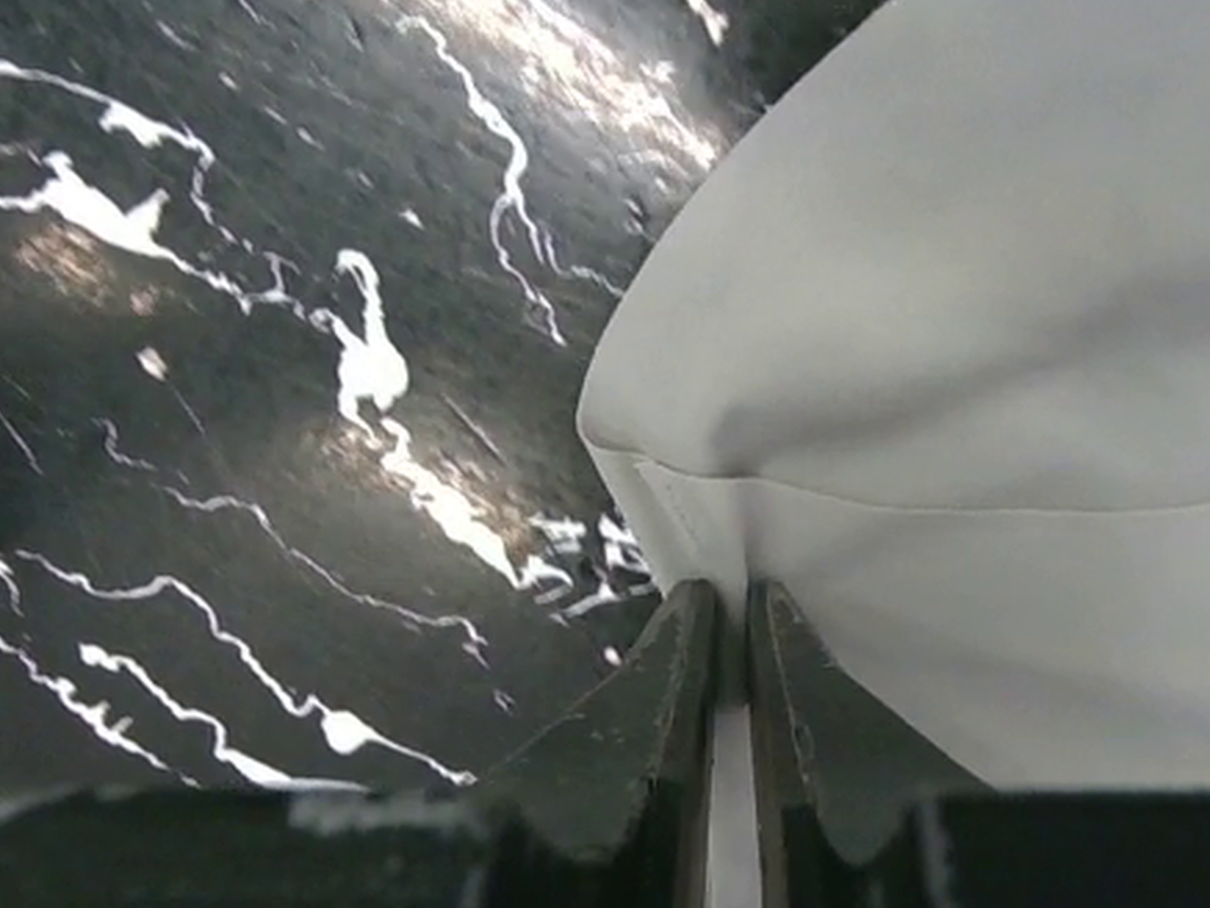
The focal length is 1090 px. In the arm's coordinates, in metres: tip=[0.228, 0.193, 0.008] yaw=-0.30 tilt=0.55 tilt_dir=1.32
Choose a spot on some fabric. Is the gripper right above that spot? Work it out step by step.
Fabric: at (1131, 339)
Spot straight below the gripper: (726, 595)
Gap right in the picture ~ 0.051 m
Gap up in the picture ~ 0.037 m
Picture right, in the arm's axes = (cos(yaw), sin(yaw)) = (cos(-0.30), sin(-0.30)) = (0.955, -0.296)
Picture up, in the arm's axes = (-sin(yaw), cos(yaw)) = (0.296, 0.955)
Move = gap right * picture right + gap up * picture up = 0.051 * (0.955, -0.296) + 0.037 * (0.296, 0.955) = (0.060, 0.020) m
Target = tip + move = (0.228, 0.193) + (0.060, 0.020) = (0.288, 0.213) m
Distance to move = sqrt(0.060**2 + 0.020**2) = 0.063 m
Lined up (within 0.02 m)? 0.063 >= 0.02, so no
